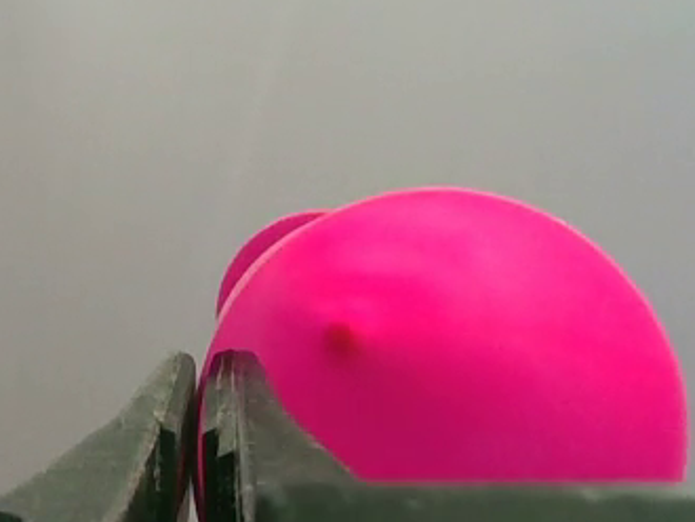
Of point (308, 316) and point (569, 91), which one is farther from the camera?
Point (569, 91) is further.

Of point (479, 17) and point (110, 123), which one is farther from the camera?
Point (110, 123) is further.

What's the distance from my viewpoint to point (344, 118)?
69.9cm, roughly.

